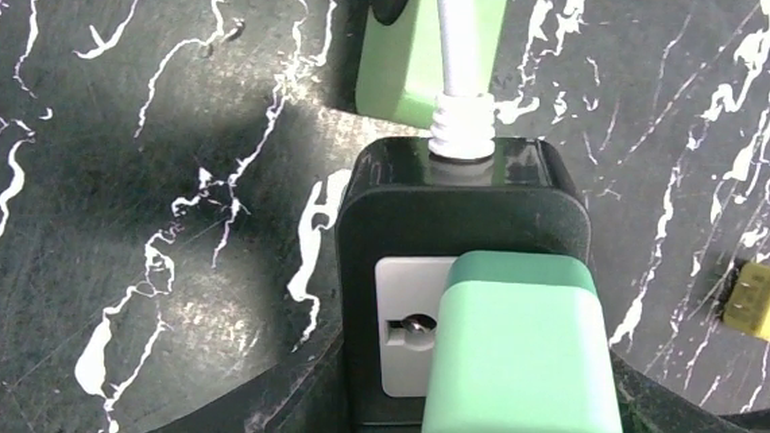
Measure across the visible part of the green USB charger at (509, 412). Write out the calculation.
Real span ≈ 2.7 cm
Endpoints: (425, 412), (618, 412)
Apparent span = 618 - 425 = 193 px
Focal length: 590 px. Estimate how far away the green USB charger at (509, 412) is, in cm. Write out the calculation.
Depth = focal length * real span / apparent span = 590 * 2.7 / 193 = 8.3 cm
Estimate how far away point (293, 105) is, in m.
0.200
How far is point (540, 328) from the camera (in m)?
0.092
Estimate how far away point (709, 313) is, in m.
0.345
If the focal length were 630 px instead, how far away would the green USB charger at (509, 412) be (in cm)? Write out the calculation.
Depth = focal length * real span / apparent span = 630 * 2.7 / 193 = 8.8 cm
